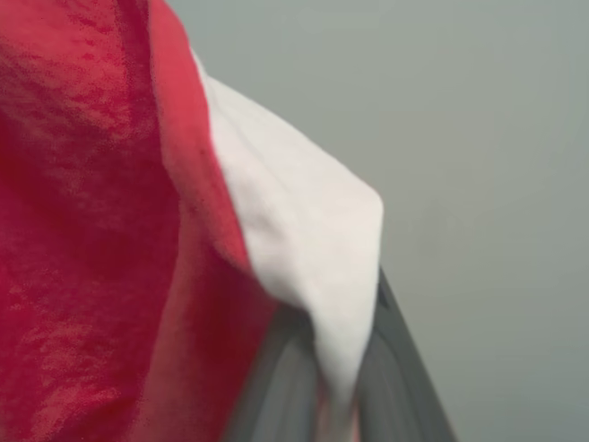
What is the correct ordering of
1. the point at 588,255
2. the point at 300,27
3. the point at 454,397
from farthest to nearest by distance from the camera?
the point at 454,397, the point at 300,27, the point at 588,255

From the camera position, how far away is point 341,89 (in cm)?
54.6

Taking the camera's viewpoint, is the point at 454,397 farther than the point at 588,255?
Yes

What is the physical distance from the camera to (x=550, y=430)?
568 millimetres

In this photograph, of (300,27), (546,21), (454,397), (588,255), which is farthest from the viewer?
(454,397)

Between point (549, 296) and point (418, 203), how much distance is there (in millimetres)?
191

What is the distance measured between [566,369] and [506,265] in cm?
15.5

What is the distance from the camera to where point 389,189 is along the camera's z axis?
1.841ft

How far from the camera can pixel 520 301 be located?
53.2 centimetres

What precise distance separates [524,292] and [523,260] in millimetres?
43

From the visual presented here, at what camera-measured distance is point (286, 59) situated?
565 millimetres

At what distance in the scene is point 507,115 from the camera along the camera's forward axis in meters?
0.470

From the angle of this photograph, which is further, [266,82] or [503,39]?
[266,82]

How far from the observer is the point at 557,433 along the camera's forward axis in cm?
56.4

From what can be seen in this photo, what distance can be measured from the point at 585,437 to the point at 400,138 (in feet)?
1.502

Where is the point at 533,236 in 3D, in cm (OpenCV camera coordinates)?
(28.2, 1.8, 50.0)

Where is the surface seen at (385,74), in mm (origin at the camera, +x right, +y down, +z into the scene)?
(110, -176, 515)

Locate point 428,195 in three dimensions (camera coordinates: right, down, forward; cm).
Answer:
(16.9, -3.1, 54.1)

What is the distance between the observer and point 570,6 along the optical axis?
1.344 ft

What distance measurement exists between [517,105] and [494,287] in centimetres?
22.5

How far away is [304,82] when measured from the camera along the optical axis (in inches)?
22.21

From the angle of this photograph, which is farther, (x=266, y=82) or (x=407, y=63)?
(x=266, y=82)

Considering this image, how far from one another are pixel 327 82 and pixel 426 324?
35.2 cm
